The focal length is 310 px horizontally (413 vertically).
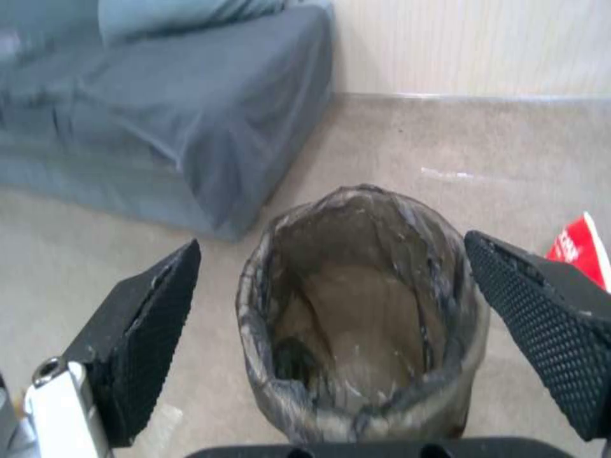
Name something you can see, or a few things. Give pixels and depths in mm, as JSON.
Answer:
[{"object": "bin", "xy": [363, 312], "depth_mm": 505}]

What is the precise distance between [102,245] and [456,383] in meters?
0.96

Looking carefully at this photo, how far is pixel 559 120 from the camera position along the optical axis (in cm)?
99.9

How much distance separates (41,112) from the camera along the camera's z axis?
0.81m

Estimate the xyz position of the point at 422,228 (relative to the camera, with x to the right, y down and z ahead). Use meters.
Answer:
(0.146, -0.002, 0.382)

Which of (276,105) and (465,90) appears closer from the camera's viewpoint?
(276,105)

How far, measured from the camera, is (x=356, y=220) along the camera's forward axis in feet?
1.40

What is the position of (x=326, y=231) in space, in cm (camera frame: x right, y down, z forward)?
(3.1, 0.0, 42.7)

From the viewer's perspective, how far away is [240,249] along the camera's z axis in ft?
2.67

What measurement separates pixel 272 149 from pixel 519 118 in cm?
85.1

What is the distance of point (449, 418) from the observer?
0.25 meters

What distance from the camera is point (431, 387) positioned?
0.25m

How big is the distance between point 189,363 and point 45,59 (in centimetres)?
103.3

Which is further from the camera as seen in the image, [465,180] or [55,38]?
[55,38]

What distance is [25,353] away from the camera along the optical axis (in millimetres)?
680

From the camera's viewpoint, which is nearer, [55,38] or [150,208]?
[150,208]

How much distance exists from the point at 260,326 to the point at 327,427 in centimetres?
11.1

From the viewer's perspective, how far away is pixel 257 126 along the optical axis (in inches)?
28.91
